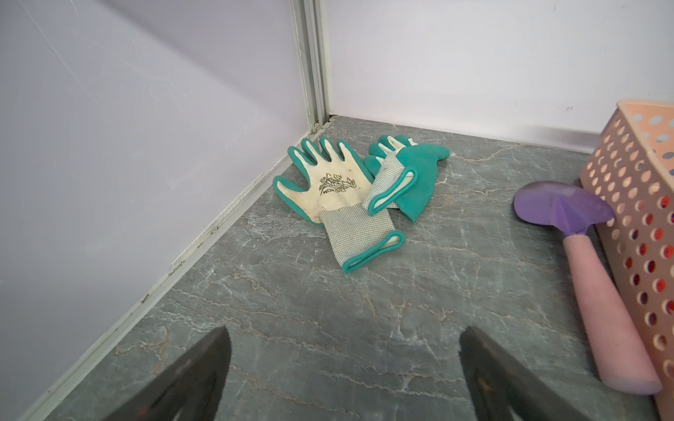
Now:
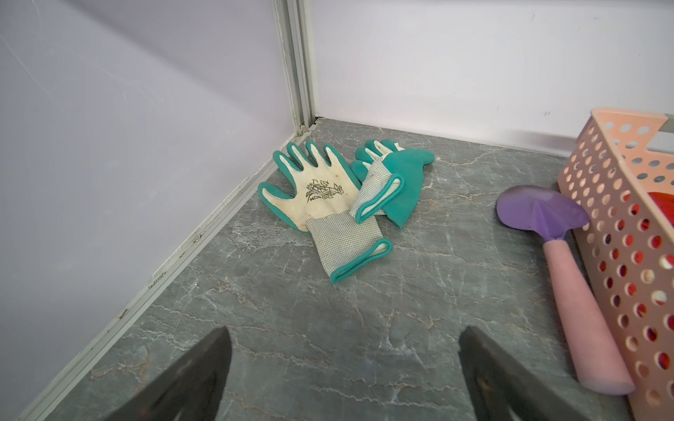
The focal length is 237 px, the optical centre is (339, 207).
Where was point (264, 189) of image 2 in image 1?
[279, 183]
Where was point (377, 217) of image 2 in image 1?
[390, 210]
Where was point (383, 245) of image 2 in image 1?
[396, 238]
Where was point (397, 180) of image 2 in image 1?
[410, 173]
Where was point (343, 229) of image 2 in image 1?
[355, 221]
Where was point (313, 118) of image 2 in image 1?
[327, 116]
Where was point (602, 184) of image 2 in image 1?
[629, 178]
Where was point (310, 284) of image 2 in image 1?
[322, 274]
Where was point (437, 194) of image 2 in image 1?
[452, 189]
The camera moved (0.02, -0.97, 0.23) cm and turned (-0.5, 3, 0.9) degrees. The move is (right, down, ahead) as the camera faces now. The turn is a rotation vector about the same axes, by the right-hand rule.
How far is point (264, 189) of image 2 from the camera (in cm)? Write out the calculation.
Match in image 1: (279, 183)
Lens distortion: small
Without the rotation = (279, 183) rotated by (0.5, -3, -0.9) degrees = (265, 182)
Disparity in y = 182 - 189 = -7 px, too small to triangulate
Depth by eye: about 28.6 cm
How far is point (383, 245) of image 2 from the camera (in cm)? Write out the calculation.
Match in image 1: (396, 238)
Lens distortion: small
Without the rotation = (396, 238) rotated by (0.5, -3, -0.9) degrees = (383, 235)
Disparity in y = 235 - 245 = -10 px
Pixels from centre = 235 - 207 = 28 px
Depth = (focal length * move down - pixels from centre * move ahead) / disparity = (237 * (-0.97) - 28 * 0.23) / (-10) = (-229.89 - 6.44) / (-10) = -236.33 / (-10) = 23.6 cm
